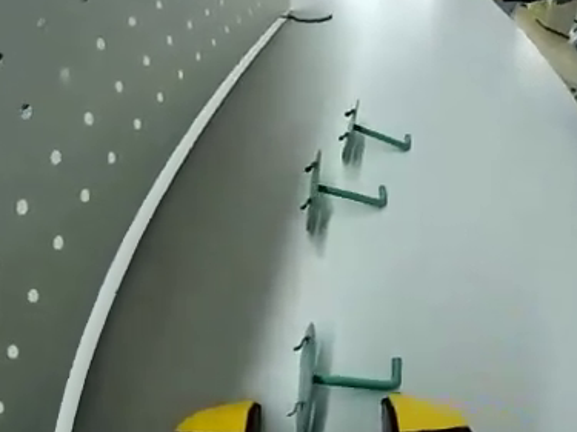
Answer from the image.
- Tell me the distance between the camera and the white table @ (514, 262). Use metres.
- 0.143 meters.
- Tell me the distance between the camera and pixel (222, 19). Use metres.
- 0.220 meters.
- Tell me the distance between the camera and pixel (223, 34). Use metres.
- 0.229 meters.
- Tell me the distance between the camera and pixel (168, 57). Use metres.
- 0.173 meters.
